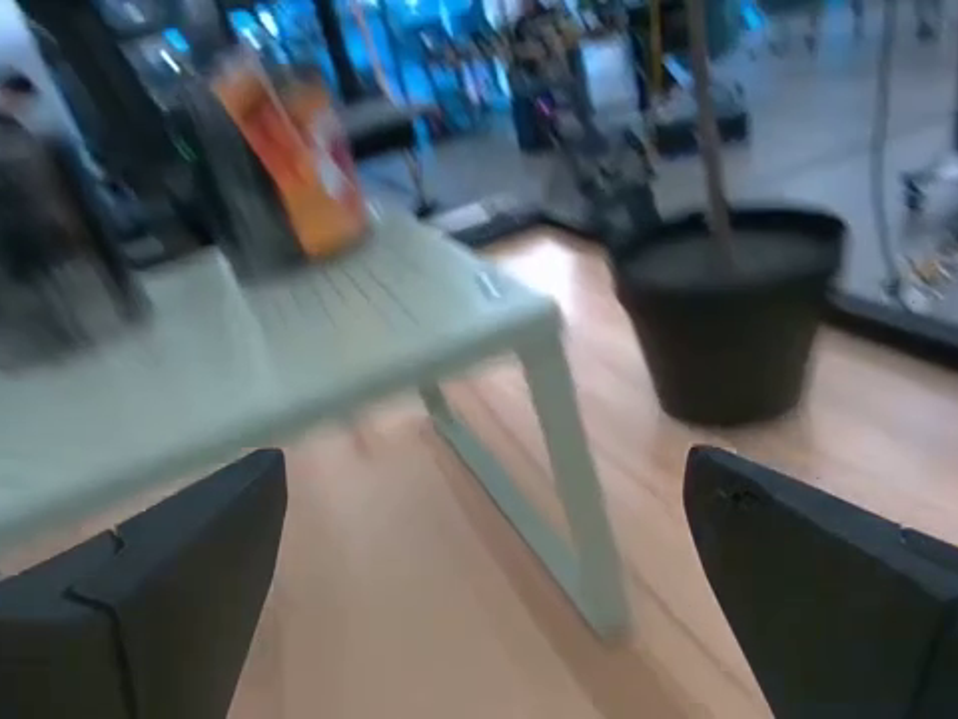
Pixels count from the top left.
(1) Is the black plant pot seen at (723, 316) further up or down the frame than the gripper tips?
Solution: up
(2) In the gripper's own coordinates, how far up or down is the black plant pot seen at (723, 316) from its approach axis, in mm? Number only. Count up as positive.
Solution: -32
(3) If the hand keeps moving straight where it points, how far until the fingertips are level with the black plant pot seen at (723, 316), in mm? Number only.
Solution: 204
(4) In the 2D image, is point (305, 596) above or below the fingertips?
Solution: below
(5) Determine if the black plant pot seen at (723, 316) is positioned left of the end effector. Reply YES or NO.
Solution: NO
